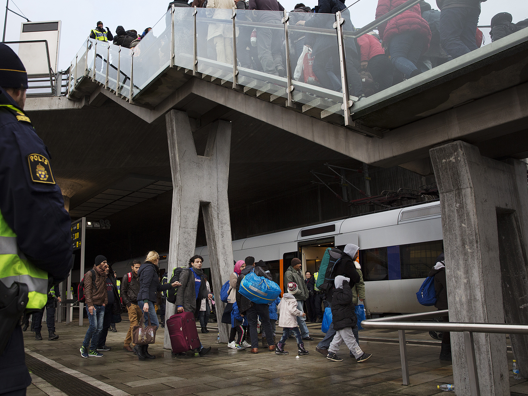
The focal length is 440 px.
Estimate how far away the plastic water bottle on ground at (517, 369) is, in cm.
548.4
